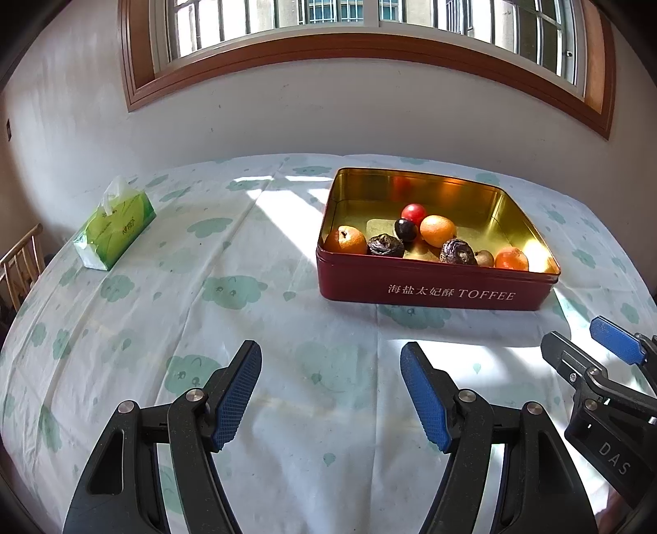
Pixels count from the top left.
Tell me how far into the scene the surface at (159, 251) sits, measured from the camera. (in m) Format: JSON Answer: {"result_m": 0.281}
Tell me how far into the scene the surface at (283, 344) sits, measured from the camera. (in m) Format: JSON Answer: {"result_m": 0.190}
Tell me how far into the scene the surface at (182, 185) sits, measured from the camera. (in m) Format: JSON Answer: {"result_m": 0.432}
